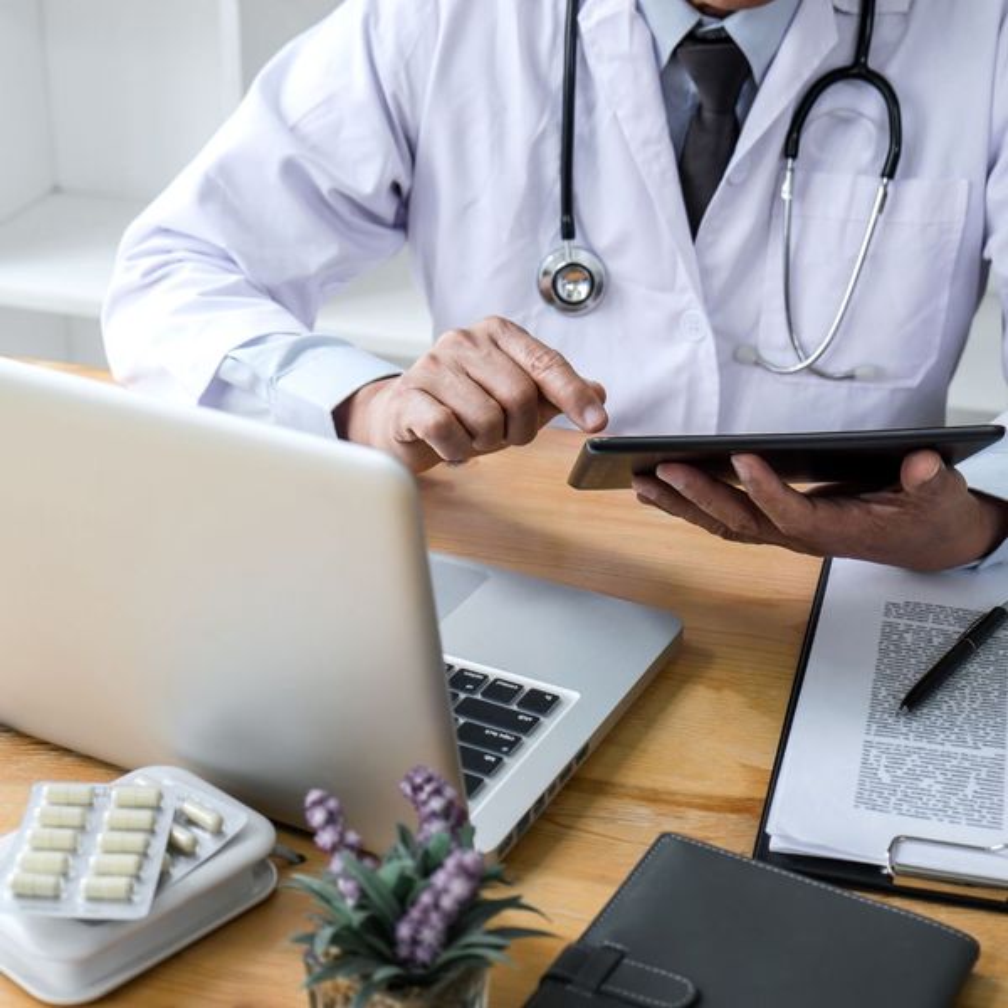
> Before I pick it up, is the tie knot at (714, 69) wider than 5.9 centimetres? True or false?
False
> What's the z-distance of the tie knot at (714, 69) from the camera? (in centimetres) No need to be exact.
132
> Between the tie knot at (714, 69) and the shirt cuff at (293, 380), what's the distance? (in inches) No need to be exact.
12
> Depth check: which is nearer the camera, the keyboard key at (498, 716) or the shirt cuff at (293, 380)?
keyboard key
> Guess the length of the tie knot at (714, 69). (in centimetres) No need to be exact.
5
